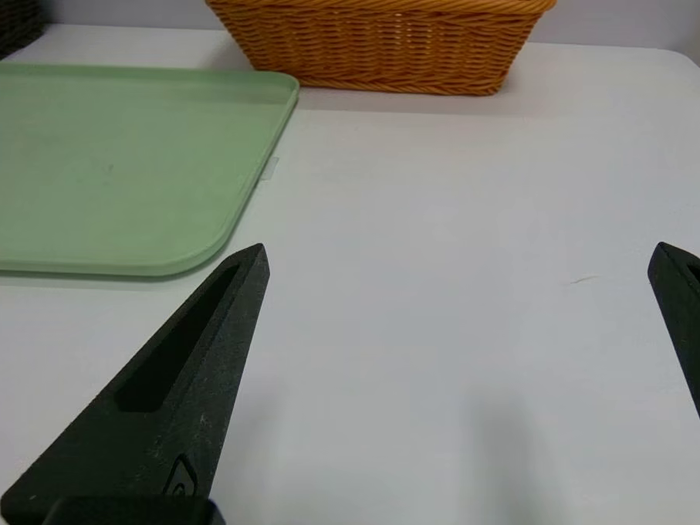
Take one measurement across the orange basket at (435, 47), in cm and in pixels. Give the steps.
Real size ≈ 23.7 cm
Edge pixels: (241, 47), (521, 47)
Apparent size = 521 - 241 = 280 px
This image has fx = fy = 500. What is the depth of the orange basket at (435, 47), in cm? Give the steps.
Distance from the camera = focal length · real size / apparent size = 500 · 23.7 / 280 = 42.3 cm
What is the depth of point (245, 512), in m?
0.175
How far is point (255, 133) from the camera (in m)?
0.384
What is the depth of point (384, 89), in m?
0.454
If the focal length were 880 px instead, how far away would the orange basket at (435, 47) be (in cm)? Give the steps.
Distance from the camera = focal length · real size / apparent size = 880 · 23.7 / 280 = 74.5 cm
